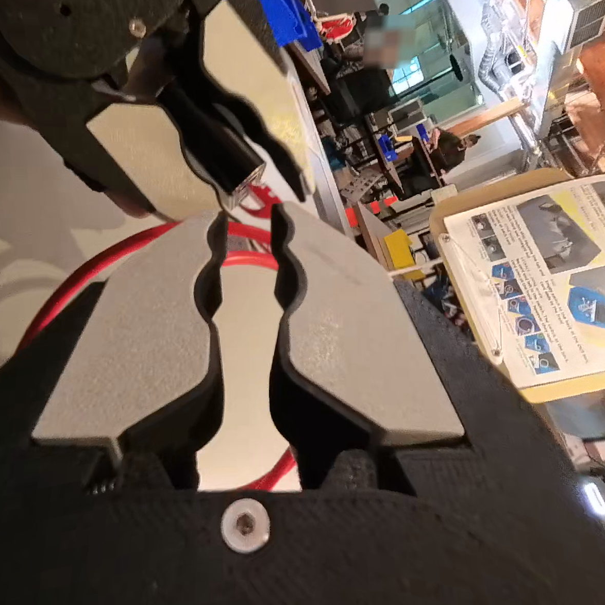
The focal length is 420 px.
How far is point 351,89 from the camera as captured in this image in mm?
3824

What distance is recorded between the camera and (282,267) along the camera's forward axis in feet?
0.35

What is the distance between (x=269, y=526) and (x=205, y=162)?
0.475ft

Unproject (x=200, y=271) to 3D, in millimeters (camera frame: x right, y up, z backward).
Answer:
(-25, 8, -96)

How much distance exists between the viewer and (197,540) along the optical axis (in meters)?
0.05

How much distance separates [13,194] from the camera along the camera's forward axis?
7.44 inches

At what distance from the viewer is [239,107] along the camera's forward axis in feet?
0.54

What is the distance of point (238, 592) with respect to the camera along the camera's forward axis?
50 mm

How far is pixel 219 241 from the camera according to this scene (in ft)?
0.37

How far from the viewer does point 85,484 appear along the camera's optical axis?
0.06 metres

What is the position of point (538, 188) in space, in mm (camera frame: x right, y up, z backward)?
(382, 200, -718)

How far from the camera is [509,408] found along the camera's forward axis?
0.08 metres

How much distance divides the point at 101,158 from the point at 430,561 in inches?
5.76

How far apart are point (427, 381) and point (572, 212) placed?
29.83 inches

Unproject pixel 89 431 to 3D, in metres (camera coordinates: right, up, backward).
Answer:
(-0.034, -0.019, -0.065)
